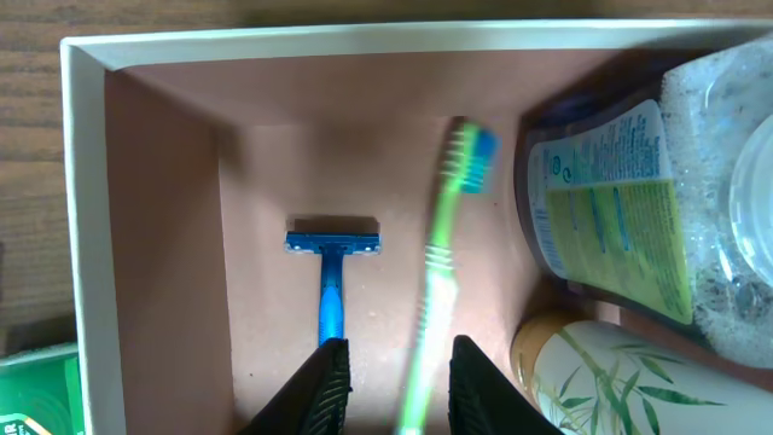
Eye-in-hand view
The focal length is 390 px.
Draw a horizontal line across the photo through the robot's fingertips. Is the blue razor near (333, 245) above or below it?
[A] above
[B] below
A
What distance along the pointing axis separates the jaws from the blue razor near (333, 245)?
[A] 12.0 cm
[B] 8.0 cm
B
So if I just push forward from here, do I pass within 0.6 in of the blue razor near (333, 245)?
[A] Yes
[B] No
B
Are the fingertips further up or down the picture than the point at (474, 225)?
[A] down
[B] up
A
